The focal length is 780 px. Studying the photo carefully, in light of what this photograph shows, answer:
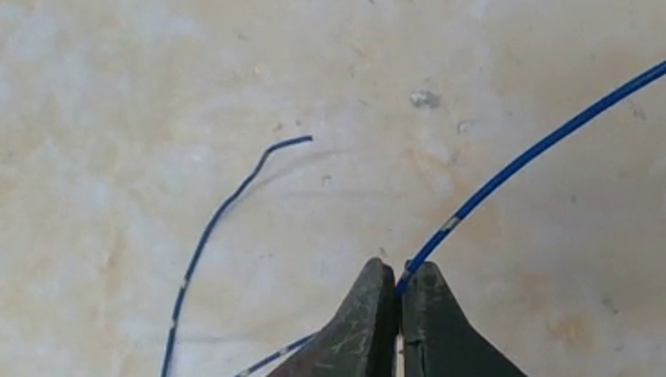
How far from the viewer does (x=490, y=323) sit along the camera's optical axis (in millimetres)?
240

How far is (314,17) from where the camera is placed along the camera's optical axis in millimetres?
247

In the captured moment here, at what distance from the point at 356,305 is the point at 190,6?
0.161m

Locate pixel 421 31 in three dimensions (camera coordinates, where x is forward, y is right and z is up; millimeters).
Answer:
(242, 28, 49)

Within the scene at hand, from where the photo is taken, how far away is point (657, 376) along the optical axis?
0.232 meters

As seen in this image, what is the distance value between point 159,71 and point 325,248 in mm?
77

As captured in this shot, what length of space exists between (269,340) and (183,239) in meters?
0.042

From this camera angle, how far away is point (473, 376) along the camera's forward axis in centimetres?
8.9

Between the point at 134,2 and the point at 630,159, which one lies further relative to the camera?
the point at 134,2

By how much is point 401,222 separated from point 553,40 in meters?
0.074

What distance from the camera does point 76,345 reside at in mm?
260

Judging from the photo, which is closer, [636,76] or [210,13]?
[636,76]

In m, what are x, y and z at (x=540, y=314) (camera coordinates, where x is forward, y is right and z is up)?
(0.237, 0.065, -0.039)

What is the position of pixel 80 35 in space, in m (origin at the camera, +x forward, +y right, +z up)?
(0.259, -0.080, 0.049)

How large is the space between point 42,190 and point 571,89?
0.171m

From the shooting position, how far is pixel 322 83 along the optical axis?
9.72 inches

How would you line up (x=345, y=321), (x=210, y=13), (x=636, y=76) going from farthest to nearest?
(x=210, y=13) > (x=636, y=76) > (x=345, y=321)

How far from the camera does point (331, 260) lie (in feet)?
0.811

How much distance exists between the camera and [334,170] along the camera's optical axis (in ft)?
0.809

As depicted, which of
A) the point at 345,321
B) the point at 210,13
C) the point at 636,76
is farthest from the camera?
the point at 210,13

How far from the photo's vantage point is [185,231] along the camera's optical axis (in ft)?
0.834

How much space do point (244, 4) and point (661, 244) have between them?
0.151 m
